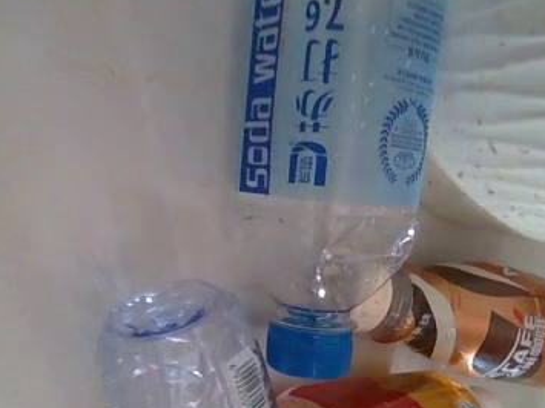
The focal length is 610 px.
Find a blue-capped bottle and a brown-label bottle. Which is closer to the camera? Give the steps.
Blue-capped bottle: at (347, 22), depth ~ 18.0 cm
Brown-label bottle: at (490, 321), depth ~ 27.0 cm
Compare the depths: 18.0 < 27.0
Closer: blue-capped bottle
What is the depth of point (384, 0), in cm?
18.1
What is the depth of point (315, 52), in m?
0.184
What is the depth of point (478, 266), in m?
0.288
